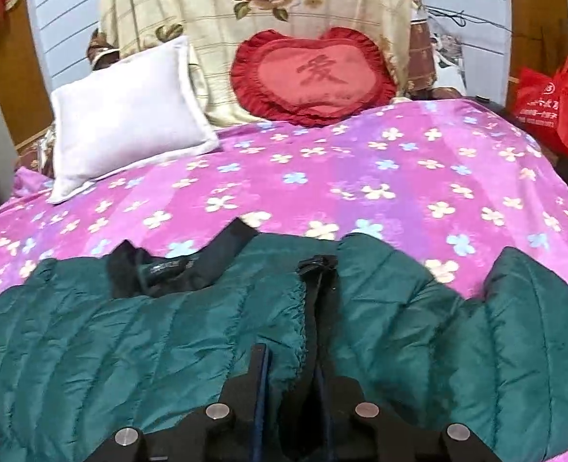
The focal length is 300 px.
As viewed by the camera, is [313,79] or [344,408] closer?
[344,408]

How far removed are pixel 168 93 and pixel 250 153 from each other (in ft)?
0.99

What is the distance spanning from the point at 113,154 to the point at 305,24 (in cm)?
65.7

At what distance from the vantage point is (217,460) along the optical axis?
56 millimetres

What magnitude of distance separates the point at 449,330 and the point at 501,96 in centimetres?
119.9

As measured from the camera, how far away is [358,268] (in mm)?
239

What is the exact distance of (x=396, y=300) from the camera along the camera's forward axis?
0.21 m

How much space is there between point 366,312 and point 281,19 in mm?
887

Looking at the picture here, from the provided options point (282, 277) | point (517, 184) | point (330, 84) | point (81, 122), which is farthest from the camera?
point (330, 84)

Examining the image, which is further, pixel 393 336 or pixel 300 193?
pixel 300 193

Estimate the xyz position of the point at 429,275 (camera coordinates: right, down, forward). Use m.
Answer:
(0.127, 0.036, 0.238)

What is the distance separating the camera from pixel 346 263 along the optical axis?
0.24 meters

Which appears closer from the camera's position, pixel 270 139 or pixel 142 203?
pixel 142 203

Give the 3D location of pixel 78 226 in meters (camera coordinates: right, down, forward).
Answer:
(-0.370, -0.023, 0.450)

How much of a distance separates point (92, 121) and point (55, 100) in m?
0.23

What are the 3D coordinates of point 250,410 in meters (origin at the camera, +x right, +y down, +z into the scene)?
(-0.010, 0.051, 0.074)

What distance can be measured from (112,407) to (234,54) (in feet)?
2.95

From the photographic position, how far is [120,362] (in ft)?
0.57

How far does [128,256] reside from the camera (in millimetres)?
301

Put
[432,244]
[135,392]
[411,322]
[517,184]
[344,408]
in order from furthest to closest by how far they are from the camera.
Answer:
[517,184]
[432,244]
[411,322]
[135,392]
[344,408]

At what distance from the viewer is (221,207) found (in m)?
0.41

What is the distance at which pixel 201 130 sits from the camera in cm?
66.3

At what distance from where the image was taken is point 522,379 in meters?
0.12
